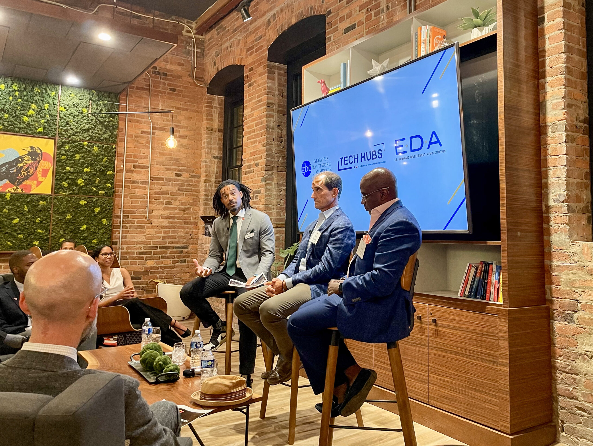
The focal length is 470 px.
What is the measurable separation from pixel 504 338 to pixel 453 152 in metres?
1.13

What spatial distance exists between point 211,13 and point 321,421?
5.95 metres

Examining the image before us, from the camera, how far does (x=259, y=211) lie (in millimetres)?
3918

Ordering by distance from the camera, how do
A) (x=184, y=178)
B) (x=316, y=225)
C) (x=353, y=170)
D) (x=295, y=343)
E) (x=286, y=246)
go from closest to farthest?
1. (x=295, y=343)
2. (x=316, y=225)
3. (x=353, y=170)
4. (x=286, y=246)
5. (x=184, y=178)

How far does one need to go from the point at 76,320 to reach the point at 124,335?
335cm

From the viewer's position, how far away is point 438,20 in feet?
11.1

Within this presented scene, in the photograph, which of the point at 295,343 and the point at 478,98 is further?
the point at 478,98

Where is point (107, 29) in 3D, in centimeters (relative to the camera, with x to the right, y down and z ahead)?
(-198, -202, 490)

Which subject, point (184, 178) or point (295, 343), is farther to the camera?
point (184, 178)

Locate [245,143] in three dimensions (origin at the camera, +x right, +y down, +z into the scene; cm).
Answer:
(-66, -103, 605)

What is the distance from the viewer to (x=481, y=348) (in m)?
2.62

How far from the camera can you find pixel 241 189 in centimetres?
392

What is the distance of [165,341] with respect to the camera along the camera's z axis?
14.8ft

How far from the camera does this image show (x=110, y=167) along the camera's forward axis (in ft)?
22.2

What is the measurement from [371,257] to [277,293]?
33.6 inches

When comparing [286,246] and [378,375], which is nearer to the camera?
[378,375]

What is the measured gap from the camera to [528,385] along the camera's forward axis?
8.49ft

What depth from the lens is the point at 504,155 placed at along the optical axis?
263 cm

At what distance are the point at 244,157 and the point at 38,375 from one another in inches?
201

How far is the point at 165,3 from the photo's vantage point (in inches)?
264

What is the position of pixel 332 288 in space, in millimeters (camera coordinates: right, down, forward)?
(181, 328, 2324)

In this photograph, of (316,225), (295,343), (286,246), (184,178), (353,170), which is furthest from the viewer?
(184,178)

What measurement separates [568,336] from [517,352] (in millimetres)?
358
